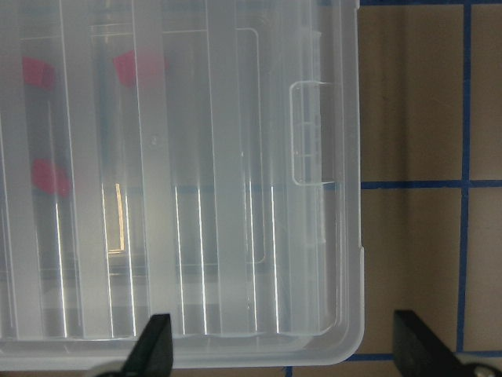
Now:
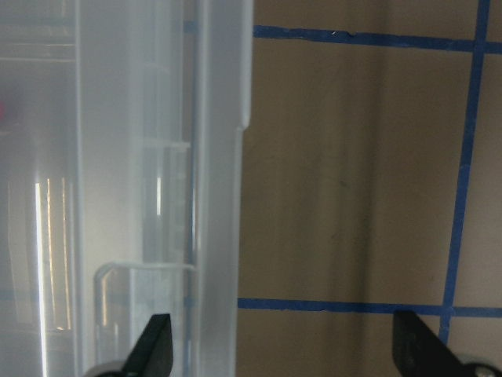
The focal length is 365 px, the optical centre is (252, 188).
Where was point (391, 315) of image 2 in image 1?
[425, 189]
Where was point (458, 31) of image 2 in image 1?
out of view
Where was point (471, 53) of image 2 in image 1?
[462, 5]
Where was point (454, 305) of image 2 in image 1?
[470, 179]
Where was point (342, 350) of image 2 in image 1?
[393, 217]
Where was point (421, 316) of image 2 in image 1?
[447, 188]
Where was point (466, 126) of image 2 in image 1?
[464, 53]
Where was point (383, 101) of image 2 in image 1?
[407, 41]
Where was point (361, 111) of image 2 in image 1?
[392, 49]
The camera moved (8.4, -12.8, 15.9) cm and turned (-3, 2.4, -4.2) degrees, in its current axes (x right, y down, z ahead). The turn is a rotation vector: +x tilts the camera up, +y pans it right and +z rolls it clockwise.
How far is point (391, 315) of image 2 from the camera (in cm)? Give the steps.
Match in image 1: (425, 189)
Lens distortion: small
Without the rotation = (425, 189) rotated by (3, -2.4, 4.2) degrees = (407, 182)
Disparity in y = 182 - 315 = -133 px
Pixels from centre = 182 - 188 = -6 px
Depth = (focal length * move down - pixels from centre * move ahead) / disparity = (365 * (-12.8) - (-6) * 15.9) / (-133) = (-4672 - (-95.4)) / (-133) = -4576.6 / (-133) = 34.4 cm
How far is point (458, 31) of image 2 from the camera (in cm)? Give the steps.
Match in image 1: out of view, so can't triangulate
Estimated depth ~ 30.9 cm
